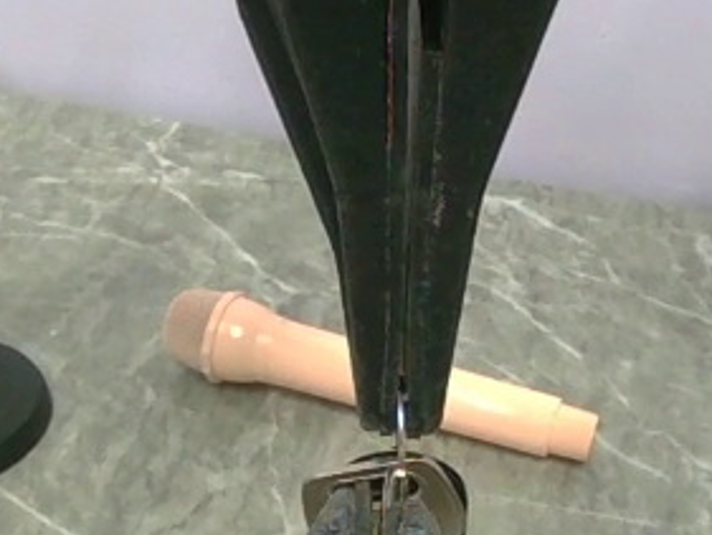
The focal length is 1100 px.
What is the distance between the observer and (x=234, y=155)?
0.828 metres

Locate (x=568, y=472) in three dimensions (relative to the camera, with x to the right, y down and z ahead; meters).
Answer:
(0.108, 0.104, 0.543)

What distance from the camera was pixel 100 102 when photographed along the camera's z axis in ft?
3.076

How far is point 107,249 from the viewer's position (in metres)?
0.717

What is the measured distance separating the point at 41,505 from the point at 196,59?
17.75 inches

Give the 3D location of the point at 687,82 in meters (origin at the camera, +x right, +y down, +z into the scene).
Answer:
(0.230, -0.127, 0.759)

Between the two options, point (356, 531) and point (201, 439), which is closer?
point (356, 531)

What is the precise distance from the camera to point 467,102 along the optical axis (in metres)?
0.135

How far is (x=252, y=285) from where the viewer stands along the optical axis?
68.4cm

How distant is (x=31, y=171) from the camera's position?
806mm

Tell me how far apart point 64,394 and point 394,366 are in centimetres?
47.7

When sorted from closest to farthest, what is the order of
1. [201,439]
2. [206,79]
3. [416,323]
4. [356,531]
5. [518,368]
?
[356,531]
[416,323]
[201,439]
[518,368]
[206,79]

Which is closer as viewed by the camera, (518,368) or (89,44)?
(518,368)

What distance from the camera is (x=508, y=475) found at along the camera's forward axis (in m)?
0.543

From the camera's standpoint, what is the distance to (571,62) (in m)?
0.779

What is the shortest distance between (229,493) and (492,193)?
0.334m

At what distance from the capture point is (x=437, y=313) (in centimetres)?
14.9

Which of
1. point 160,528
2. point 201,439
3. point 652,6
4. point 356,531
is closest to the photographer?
point 356,531

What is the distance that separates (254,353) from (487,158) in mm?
451

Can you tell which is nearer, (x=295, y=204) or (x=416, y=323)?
(x=416, y=323)

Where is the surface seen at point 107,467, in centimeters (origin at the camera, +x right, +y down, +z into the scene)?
(-12.4, 10.1, 55.0)

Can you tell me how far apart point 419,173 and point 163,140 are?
72.7 centimetres
